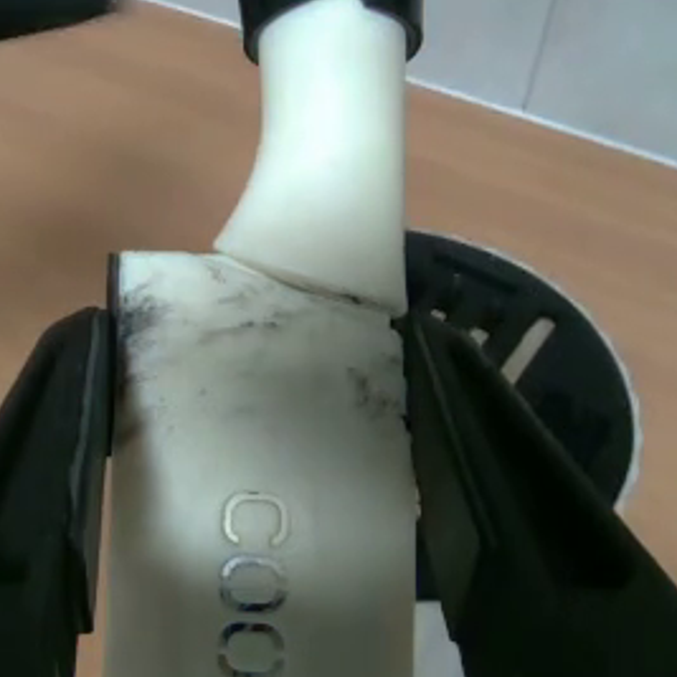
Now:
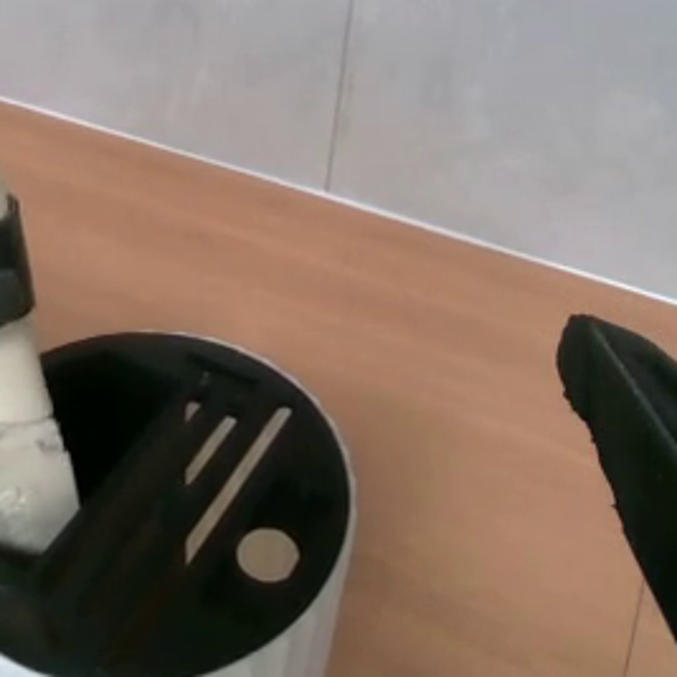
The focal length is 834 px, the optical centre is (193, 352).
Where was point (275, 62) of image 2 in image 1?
out of view
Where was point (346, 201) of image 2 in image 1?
[546, 123]
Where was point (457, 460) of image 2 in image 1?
[675, 409]
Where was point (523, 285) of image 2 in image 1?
out of view
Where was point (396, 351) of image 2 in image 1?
[603, 287]
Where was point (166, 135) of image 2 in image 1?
hidden
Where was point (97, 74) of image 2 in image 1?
out of view
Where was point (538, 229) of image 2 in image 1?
out of view
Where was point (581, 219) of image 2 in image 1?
out of view
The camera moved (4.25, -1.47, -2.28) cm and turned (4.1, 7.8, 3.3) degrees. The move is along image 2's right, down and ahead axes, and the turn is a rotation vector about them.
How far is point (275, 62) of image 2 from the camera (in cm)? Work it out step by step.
Match in image 1: out of view, so can't triangulate
Estimated depth ≈ 64.6 cm
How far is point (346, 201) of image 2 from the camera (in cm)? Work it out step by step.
Match in image 1: (546, 123)
Lens distortion: small
With the camera's turn undone = (546, 123) rotated by (-4.1, -7.8, -3.3) degrees = (403, 179)
Parallax in x = 403 − 346 = 57 px
Pixels from centre = 403 − 193 = 210 px
Depth = (focal length × move right − pixels from centre × move ahead) / parallax = (834 × 4.25 − 210 × (-2.28)) / 57 = (3544.5 − (-478.8)) / 57 = 4023.3 / 57 = 70.6 cm
